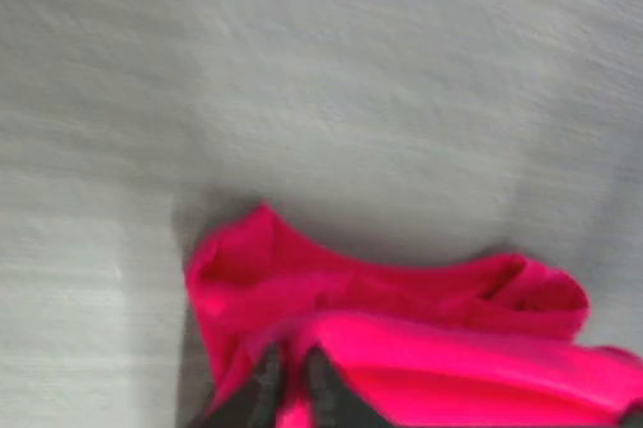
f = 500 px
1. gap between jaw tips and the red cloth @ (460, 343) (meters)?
Measured from the fingertips, the red cloth @ (460, 343) is 0.079 m away.
